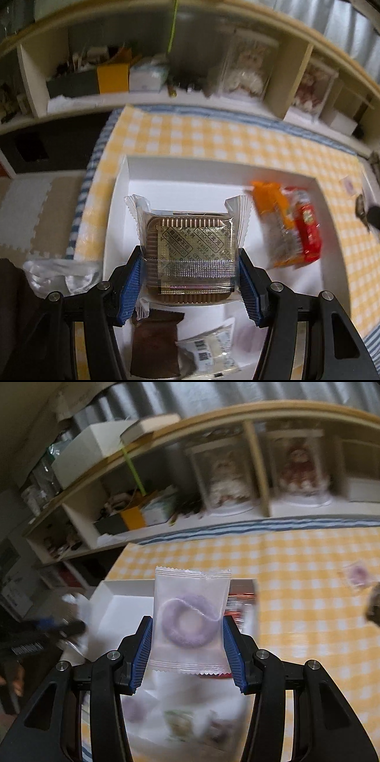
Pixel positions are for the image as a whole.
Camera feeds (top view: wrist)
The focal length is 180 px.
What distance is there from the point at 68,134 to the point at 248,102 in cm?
52.9

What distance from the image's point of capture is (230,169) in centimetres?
25.5

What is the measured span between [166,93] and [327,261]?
1.697 feet

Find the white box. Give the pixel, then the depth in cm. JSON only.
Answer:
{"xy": [166, 169], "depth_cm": 24.3}

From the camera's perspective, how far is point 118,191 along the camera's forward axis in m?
0.188

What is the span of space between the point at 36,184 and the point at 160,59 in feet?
2.045

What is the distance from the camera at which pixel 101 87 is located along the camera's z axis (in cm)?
39.5

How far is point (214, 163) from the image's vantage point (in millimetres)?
246

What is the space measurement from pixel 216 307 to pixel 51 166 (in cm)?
68.8

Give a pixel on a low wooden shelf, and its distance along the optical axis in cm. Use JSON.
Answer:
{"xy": [189, 96], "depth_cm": 42.8}

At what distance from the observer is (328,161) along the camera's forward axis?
1.219ft

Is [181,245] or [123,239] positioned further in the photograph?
[123,239]

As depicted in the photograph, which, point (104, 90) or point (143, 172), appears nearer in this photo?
point (143, 172)

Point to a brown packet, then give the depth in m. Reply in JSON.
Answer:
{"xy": [157, 345], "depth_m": 0.132}

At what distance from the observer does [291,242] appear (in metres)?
0.206

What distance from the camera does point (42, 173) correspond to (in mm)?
537

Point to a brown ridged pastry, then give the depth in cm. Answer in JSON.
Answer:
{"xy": [189, 251], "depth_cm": 10.0}

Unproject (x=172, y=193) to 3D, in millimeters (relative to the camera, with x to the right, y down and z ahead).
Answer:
(-24, 5, 245)

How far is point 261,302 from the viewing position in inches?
2.45

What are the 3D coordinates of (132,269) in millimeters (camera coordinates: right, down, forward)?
(-30, 42, 86)

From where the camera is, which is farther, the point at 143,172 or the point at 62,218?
the point at 62,218
